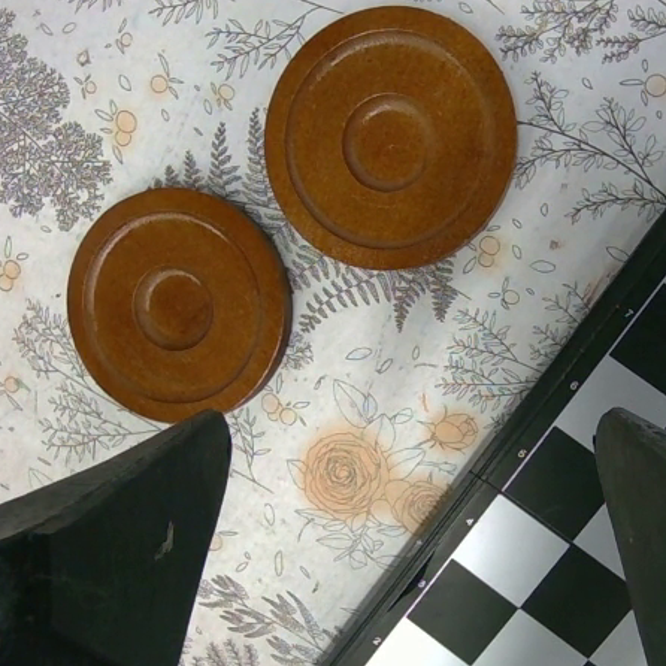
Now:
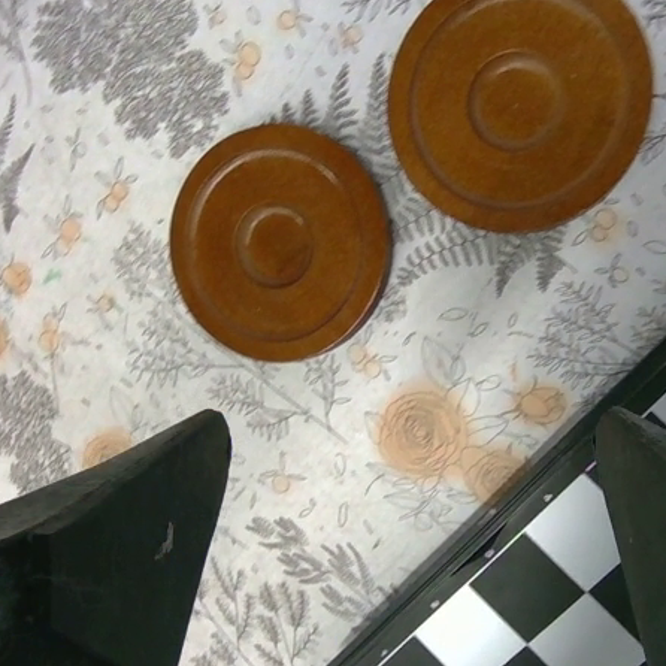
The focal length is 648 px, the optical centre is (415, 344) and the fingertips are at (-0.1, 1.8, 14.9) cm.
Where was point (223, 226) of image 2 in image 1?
[120, 294]
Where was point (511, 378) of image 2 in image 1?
[423, 409]
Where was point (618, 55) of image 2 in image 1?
[479, 89]
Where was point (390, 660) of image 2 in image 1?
out of view
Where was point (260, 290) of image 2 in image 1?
[165, 353]
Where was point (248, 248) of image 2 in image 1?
[149, 313]
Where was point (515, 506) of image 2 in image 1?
[441, 534]
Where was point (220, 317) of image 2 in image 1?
[128, 385]
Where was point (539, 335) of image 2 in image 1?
[444, 364]
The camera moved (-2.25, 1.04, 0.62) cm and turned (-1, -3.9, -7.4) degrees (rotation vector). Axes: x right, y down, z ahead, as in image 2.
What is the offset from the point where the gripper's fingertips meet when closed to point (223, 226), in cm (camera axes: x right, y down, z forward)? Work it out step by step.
Same point in image 1: (120, 294)
Lens distortion: small
Corrected for the turn = (120, 294) rotated by (1, 3.9, 7.4) degrees = (180, 250)
Disparity in x = 180 − 223 = -43 px
Pixels from centre = 180 − 415 = -235 px
Depth = (focal length × move right − pixels from centre × move ahead) ÷ disparity = (648 × (-2.25) − (-235) × 0.62) ÷ (-43) = (-1458 − (-145.7)) ÷ (-43) = -1312.3 ÷ (-43) = 30.5 cm
Right of the camera = (x − centre x) × depth ÷ focal length = (223 − 415) × 30.5 ÷ 648 = -9.0 cm
Down from the camera = (y − centre y) × depth ÷ focal length = (226 − 344) × 30.5 ÷ 648 = -5.6 cm
Offset = (right, down, depth) − fingertips = (-9.0, -5.6, 30.5) − (-0.1, 1.8, 14.9) = (-8.9, -7.4, 15.6) cm
Between the fingers? no
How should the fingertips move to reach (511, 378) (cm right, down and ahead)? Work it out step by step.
Same point in image 1: (423, 409)
Lens distortion: small
Corrected for the turn = (423, 409) rotated by (1, 3.9, 7.4) degrees = (459, 401)
Disparity in x = 459 − 511 = -52 px
Pixels from centre = 459 − 415 = 44 px
Depth = (focal length × move right − pixels from centre × move ahead) ÷ disparity = (648 × (-2.25) − 44 × 0.62) ÷ (-52) = (-1458 − 27.28) ÷ (-52) = -1485.28 ÷ (-52) = 28.6 cm
Right of the camera = (x − centre x) × depth ÷ focal length = (511 − 415) × 28.6 ÷ 648 = 4.2 cm
Down from the camera = (y − centre y) × depth ÷ focal length = (378 − 344) × 28.6 ÷ 648 = 1.5 cm
Offset = (right, down, depth) − fingertips = (4.2, 1.5, 28.6) − (-0.1, 1.8, 14.9) = (4.3, -0.3, 13.7) cm
Between the fingers? no
